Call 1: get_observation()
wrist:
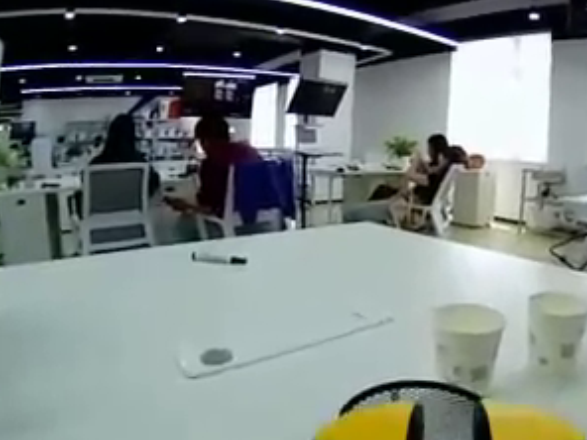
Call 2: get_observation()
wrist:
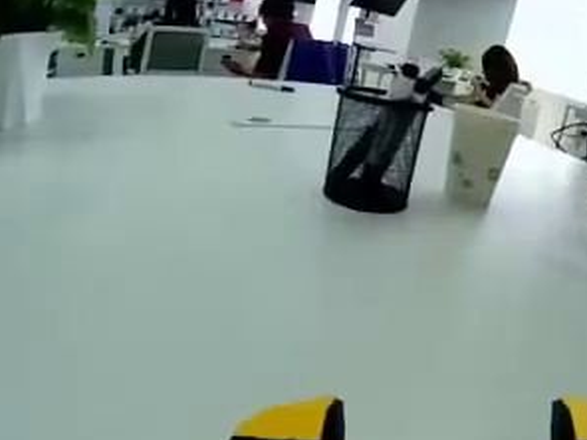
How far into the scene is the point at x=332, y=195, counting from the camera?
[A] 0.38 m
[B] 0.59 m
A
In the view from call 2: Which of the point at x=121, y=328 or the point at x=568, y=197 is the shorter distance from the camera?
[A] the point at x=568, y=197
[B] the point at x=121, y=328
B
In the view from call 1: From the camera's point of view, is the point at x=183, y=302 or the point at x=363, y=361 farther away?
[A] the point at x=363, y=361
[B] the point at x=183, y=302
B
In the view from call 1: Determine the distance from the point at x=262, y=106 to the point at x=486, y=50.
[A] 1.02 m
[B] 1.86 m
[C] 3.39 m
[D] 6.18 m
C
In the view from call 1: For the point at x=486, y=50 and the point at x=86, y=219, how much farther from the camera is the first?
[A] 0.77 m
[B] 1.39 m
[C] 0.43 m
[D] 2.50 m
D
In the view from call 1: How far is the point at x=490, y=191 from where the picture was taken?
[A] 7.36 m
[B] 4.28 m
B
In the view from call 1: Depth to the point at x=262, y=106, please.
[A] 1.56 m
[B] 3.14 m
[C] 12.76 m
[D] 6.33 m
D
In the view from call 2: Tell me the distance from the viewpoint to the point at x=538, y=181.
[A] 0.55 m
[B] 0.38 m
A
